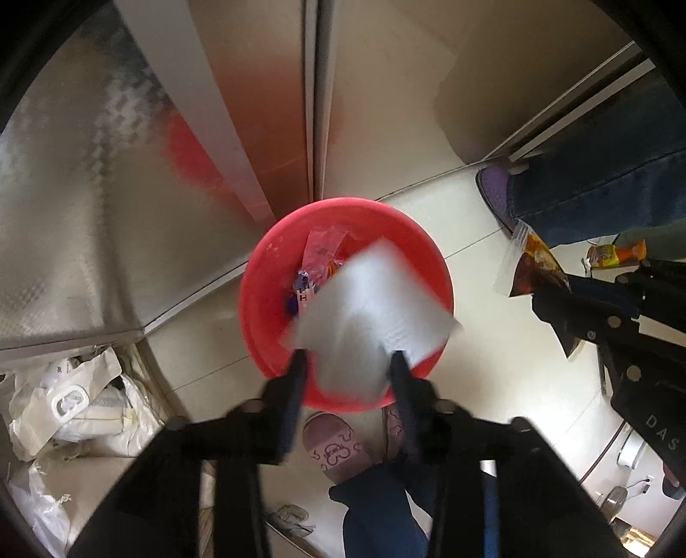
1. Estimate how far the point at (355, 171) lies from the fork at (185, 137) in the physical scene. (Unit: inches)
I can't answer that: there isn't a fork in the photo.
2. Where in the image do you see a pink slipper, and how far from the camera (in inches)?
(335, 447), 17.2 in
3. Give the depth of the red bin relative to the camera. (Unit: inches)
Somewhere near 10.7 in.
